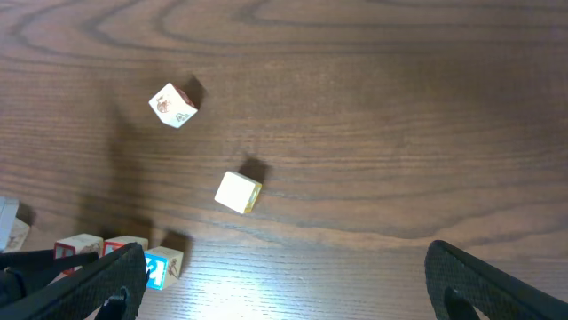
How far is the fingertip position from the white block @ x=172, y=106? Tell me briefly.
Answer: That's about 235 mm.
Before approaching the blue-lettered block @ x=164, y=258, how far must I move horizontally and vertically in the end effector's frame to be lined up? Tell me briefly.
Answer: The gripper should go 111 mm left and 126 mm down.
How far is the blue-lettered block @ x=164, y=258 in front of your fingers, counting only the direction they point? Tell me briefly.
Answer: About 134 mm along the axis.
